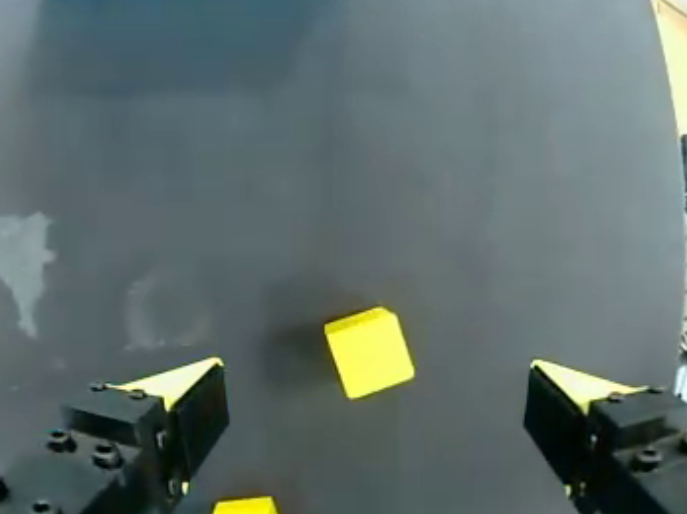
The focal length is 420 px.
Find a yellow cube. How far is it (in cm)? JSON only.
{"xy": [367, 341], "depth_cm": 16.6}
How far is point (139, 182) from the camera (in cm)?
18.5
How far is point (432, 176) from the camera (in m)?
0.211
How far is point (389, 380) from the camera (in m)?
0.166
